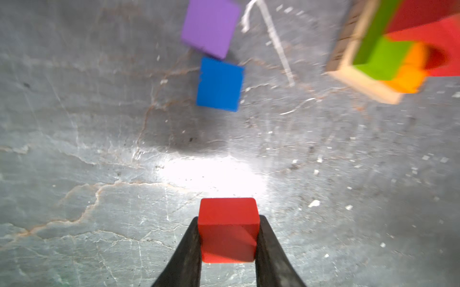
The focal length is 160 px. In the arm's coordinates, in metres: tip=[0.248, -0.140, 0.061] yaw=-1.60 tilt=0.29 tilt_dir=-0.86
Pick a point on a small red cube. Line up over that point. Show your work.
Small red cube: pixel (227, 211)
Where the gripper would land: (228, 229)
Error right in the picture: about -0.002 m
Error up in the picture: about 0.018 m
Picture right, in the arm's axes = (cos(yaw), sin(yaw)) = (cos(-1.60), sin(-1.60)) = (-0.029, -1.000)
Picture up, in the arm's axes = (-sin(yaw), cos(yaw)) = (1.000, -0.029)
Move = error right * picture right + error up * picture up = -0.002 * (-0.029, -1.000) + 0.018 * (1.000, -0.029) = (0.018, 0.001) m
New position = tip + move = (0.248, -0.140) + (0.018, 0.001) = (0.266, -0.139) m
Length of the move = sqrt(0.018^2 + 0.001^2) = 0.018 m
Lined up already (within 0.02 m)? 0.018 < 0.02, so yes
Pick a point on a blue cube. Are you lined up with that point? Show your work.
Blue cube: pixel (220, 84)
Where the gripper would land: (228, 229)
Error right in the picture: about 0.003 m
Error up in the picture: about 0.076 m
Picture right, in the arm's axes = (cos(yaw), sin(yaw)) = (cos(-1.60), sin(-1.60)) = (-0.029, -1.000)
Picture up, in the arm's axes = (-sin(yaw), cos(yaw)) = (1.000, -0.029)
Move = error right * picture right + error up * picture up = 0.003 * (-0.029, -1.000) + 0.076 * (1.000, -0.029) = (0.076, -0.005) m
New position = tip + move = (0.248, -0.140) + (0.076, -0.005) = (0.324, -0.145) m
Length of the move = sqrt(0.076^2 + (-0.005)^2) = 0.076 m
Lined up (within 0.02 m)? 0.076 >= 0.02, so no
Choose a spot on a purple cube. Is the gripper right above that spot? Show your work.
Purple cube: pixel (210, 27)
Where the gripper would land: (228, 229)
Error right in the picture: about -0.003 m
Error up in the picture: about 0.107 m
Picture right, in the arm's axes = (cos(yaw), sin(yaw)) = (cos(-1.60), sin(-1.60)) = (-0.029, -1.000)
Picture up, in the arm's axes = (-sin(yaw), cos(yaw)) = (1.000, -0.029)
Move = error right * picture right + error up * picture up = -0.003 * (-0.029, -1.000) + 0.107 * (1.000, -0.029) = (0.107, 0.000) m
New position = tip + move = (0.248, -0.140) + (0.107, 0.000) = (0.355, -0.140) m
Length of the move = sqrt(0.107^2 + 0.000^2) = 0.107 m
Lined up (within 0.02 m)? 0.107 >= 0.02, so no
